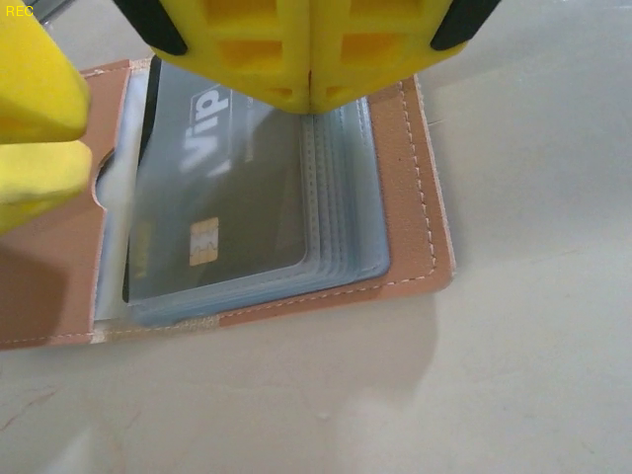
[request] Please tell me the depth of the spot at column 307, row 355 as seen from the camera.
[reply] The camera is separated from the spot at column 307, row 355 by 0.088 m.
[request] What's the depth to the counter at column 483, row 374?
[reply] The distance from the camera to the counter at column 483, row 374 is 0.070 m.
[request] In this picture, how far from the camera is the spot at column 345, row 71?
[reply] Looking through the camera, the spot at column 345, row 71 is about 0.071 m away.
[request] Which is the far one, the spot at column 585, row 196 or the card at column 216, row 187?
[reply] Of the spot at column 585, row 196 and the card at column 216, row 187, the camera is farther from the card at column 216, row 187.
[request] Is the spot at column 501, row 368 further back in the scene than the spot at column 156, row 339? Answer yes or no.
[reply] No
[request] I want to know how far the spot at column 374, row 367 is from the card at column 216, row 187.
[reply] A string stretched from the spot at column 374, row 367 to the card at column 216, row 187 would measure 0.055 m.
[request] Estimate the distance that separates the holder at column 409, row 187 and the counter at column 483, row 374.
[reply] Taking depth into account, the holder at column 409, row 187 and the counter at column 483, row 374 are 0.040 m apart.
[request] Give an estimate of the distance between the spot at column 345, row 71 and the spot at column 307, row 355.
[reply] The Euclidean distance from the spot at column 345, row 71 to the spot at column 307, row 355 measures 0.060 m.
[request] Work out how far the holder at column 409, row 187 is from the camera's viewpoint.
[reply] The holder at column 409, row 187 is at a depth of 0.085 m.
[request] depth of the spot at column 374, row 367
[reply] The distance from the camera to the spot at column 374, row 367 comes out to 0.080 m.
